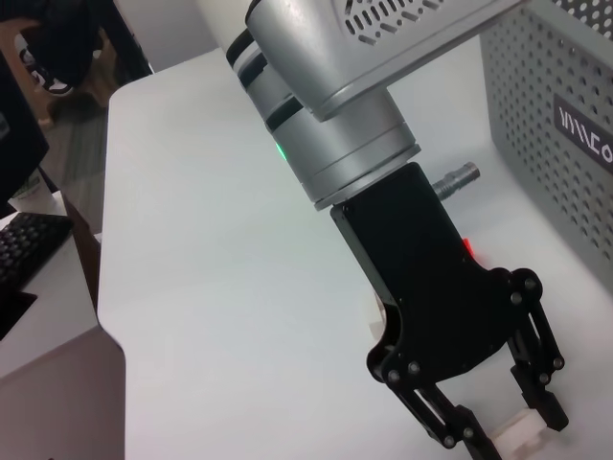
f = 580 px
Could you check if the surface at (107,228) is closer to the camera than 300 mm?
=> no
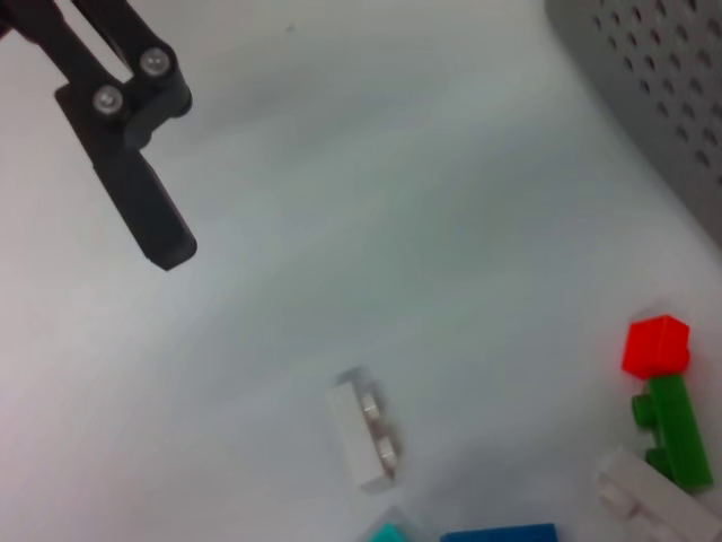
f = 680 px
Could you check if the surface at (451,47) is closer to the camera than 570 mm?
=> yes
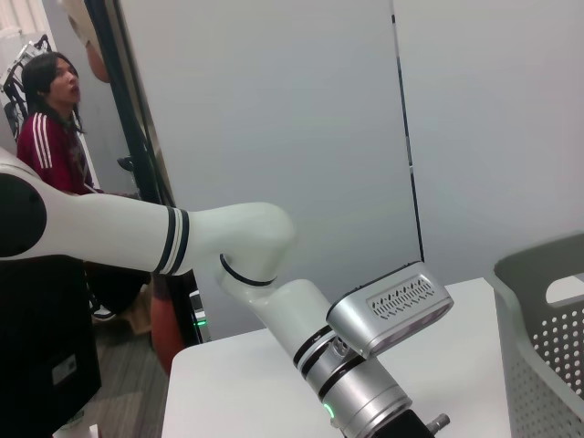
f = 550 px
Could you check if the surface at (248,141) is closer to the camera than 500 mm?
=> no
